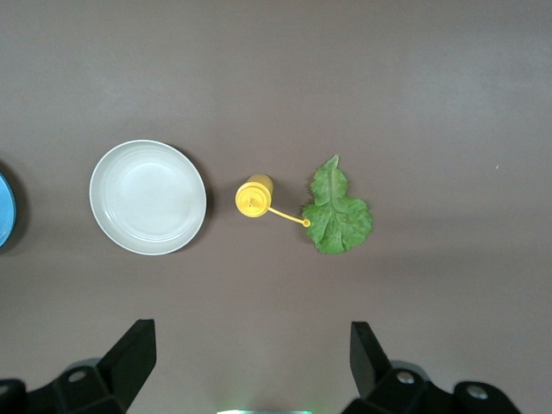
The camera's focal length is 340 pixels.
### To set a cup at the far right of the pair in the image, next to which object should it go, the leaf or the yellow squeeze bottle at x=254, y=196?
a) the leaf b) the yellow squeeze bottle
a

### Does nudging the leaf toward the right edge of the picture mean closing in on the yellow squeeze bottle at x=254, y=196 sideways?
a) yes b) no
b

